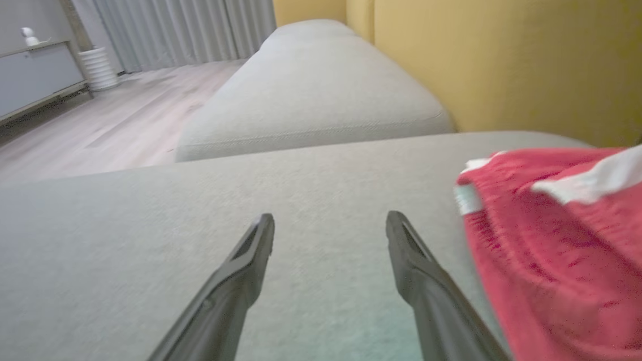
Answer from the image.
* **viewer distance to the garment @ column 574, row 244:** 13.5 cm
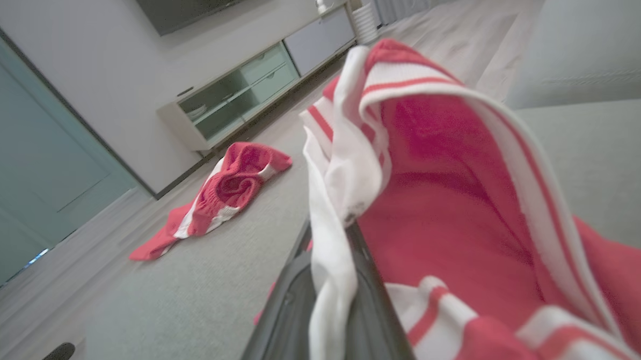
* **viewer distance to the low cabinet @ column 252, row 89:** 203.3 cm
